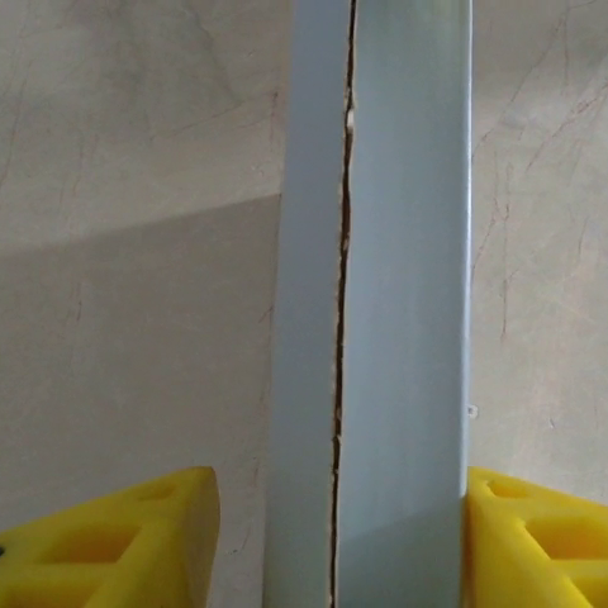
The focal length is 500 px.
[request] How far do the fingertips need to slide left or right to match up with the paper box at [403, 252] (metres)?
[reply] Right by 0.012 m
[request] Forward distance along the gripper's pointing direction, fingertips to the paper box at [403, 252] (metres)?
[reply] 0.007 m
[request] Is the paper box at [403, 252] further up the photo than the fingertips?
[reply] Yes
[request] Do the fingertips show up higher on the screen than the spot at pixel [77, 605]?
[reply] Yes
